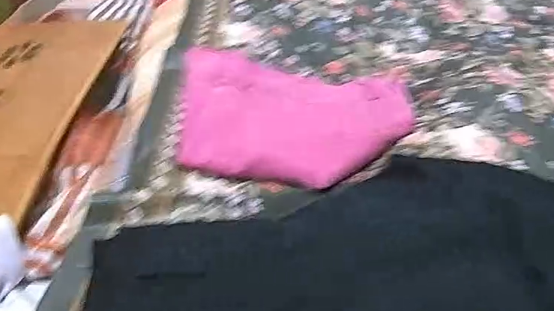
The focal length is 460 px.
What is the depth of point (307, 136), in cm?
46.0
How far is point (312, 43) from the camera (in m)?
0.593
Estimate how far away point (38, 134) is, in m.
0.493
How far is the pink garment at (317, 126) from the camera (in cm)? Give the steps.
Actual size ≈ 21.6 cm
Endpoints: (183, 108), (400, 137)
Size in the image = √((400 - 183)² + (137 - 108)²) = 219 px
Depth = focal length · actual size / size in the image = 460 · 21.6 / 219 = 45.4 cm
